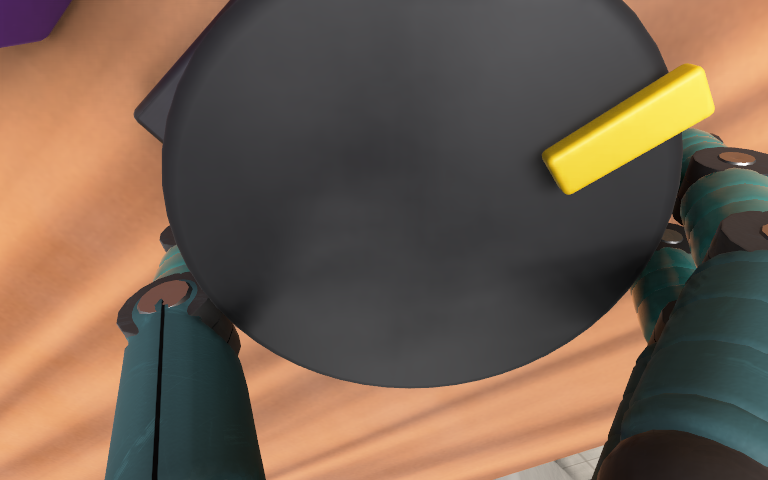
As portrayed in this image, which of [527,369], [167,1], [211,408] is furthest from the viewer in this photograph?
[527,369]

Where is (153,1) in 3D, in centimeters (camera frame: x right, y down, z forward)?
(-6.3, -6.5, 10.2)

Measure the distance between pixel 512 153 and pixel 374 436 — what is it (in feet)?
0.709

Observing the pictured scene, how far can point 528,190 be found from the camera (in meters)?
0.065

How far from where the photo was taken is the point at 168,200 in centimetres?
6.7

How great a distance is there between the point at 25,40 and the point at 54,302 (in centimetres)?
11.8

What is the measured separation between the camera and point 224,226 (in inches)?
2.75

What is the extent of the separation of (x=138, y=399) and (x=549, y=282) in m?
0.077

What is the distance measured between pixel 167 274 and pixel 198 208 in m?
0.034

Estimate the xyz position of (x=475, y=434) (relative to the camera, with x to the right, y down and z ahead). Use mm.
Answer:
(55, 117, 226)

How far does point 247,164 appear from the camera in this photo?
0.063 meters

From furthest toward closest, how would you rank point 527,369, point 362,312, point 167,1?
1. point 527,369
2. point 167,1
3. point 362,312

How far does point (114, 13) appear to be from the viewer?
104 mm

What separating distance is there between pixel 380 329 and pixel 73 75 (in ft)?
0.393

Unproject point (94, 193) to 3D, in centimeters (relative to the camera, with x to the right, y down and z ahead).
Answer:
(-10.5, -1.7, 13.6)

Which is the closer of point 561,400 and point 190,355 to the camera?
point 190,355

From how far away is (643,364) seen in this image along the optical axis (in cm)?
7.5

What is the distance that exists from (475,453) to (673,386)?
229 millimetres

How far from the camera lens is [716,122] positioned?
11.9 centimetres

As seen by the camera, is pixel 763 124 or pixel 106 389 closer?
pixel 763 124

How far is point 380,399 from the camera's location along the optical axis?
8.14 inches

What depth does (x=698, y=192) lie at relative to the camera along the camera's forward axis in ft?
0.272

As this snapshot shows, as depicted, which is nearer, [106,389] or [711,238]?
[711,238]
